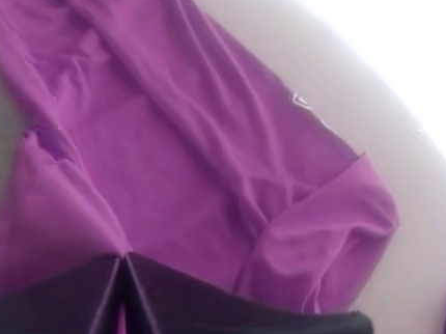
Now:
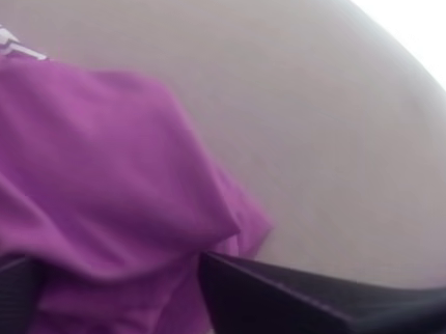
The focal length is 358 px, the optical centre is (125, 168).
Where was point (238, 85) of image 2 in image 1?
[387, 163]
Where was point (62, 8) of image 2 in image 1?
[320, 100]
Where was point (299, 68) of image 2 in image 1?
[409, 163]
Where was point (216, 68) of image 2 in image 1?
[380, 153]
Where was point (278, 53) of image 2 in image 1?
[402, 154]
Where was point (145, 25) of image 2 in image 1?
[354, 123]
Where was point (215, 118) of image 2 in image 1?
[380, 174]
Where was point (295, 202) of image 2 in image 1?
[405, 219]
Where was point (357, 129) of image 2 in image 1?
[428, 197]
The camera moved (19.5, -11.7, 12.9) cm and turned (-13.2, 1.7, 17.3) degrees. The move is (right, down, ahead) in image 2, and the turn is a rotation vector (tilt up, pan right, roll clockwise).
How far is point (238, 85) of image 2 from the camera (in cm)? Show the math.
In image 1: (387, 163)
Lens distortion: too large to triangulate
Depth ~ 17.3 cm
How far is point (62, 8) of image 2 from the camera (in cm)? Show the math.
In image 1: (320, 100)
Lens distortion: too large to triangulate
Depth ~ 18.6 cm
